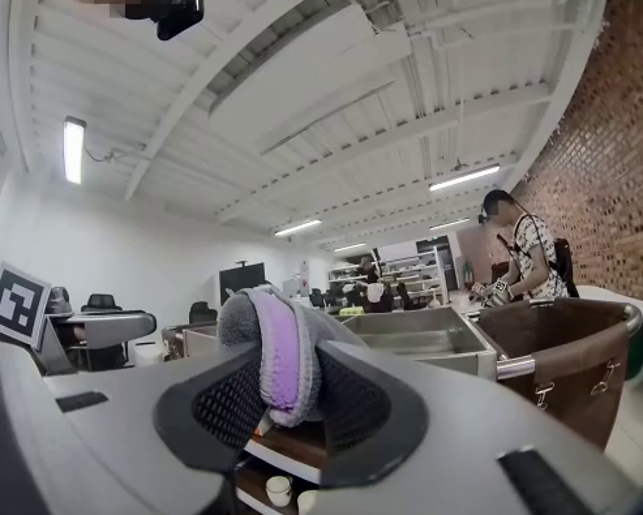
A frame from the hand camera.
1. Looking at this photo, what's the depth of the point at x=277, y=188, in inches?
120.9 inches.
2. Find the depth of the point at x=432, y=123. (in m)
1.964 meters.
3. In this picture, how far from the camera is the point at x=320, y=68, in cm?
100.9 centimeters.
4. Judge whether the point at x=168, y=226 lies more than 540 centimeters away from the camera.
No.
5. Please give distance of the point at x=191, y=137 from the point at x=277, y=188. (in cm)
158.7 centimeters.
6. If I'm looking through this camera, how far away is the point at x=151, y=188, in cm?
234.2 centimeters.
